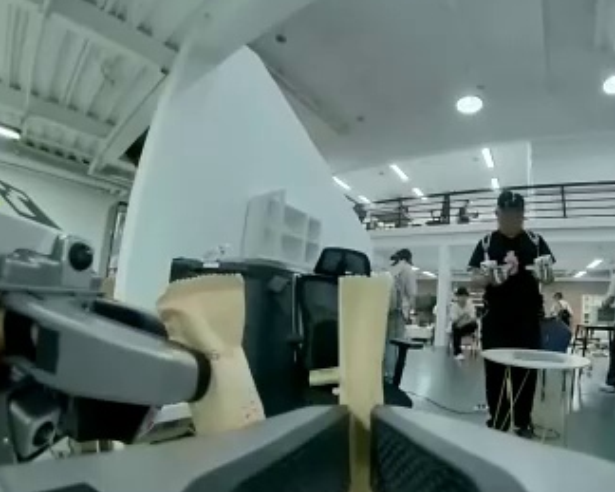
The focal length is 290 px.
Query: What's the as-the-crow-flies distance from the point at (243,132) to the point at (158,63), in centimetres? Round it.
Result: ~130 cm
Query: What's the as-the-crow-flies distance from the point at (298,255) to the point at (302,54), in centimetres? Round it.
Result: ~479 cm
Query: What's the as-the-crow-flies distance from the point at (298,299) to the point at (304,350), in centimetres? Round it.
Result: ~30 cm
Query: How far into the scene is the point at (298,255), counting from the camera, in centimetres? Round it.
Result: ~339 cm
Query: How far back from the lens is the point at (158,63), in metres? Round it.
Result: ~1.87 m
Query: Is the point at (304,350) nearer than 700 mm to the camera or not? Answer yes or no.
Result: No
